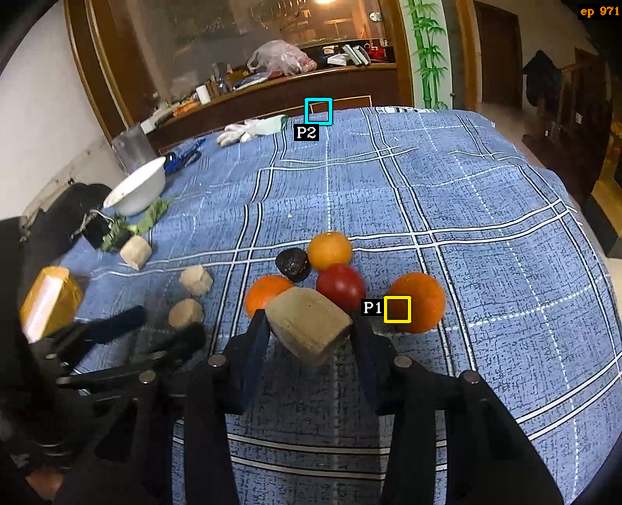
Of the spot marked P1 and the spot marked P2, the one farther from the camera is the spot marked P2.
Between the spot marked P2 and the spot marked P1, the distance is 71.4 centimeters.
